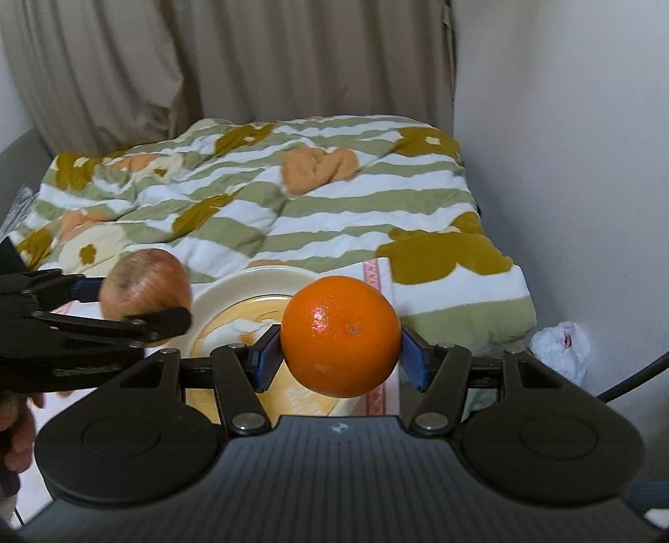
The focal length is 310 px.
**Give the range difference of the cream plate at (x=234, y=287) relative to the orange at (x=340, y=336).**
Depth difference is 20.9 cm.

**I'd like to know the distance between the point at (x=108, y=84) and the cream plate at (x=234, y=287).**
It comes to 136.2 cm.

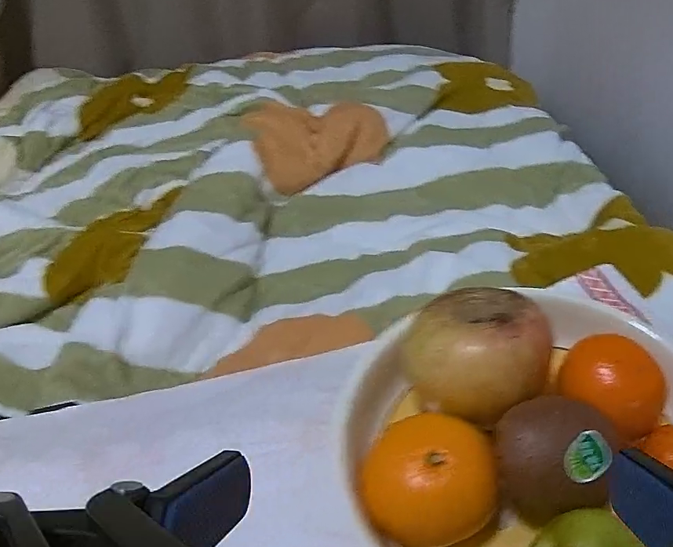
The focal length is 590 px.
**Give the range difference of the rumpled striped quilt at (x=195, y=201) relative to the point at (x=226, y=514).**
Depth difference is 57.9 cm.

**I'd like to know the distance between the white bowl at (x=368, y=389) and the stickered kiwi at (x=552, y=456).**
It comes to 9.9 cm.

